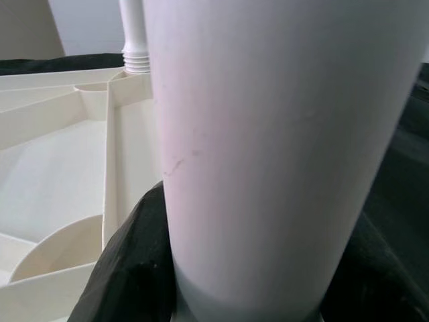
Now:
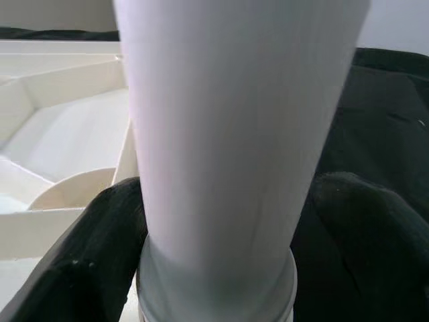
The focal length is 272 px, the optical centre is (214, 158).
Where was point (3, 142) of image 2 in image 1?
out of view
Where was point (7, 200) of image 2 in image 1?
out of view
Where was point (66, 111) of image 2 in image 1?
[27, 151]
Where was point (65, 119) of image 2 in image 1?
[27, 162]
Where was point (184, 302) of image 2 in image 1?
out of view
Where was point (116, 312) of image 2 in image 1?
on the gripper
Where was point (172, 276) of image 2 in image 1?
out of view
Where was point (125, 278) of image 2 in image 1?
on the gripper
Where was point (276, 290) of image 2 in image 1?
out of view
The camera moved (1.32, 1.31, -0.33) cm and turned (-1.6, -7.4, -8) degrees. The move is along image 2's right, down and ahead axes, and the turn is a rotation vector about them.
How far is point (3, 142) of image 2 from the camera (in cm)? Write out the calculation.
Match in image 1: out of view, so can't triangulate
Depth by eye: about 23.1 cm
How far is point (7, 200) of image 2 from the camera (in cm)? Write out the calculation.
Match in image 1: out of view, so can't triangulate
Depth by eye: about 16.3 cm
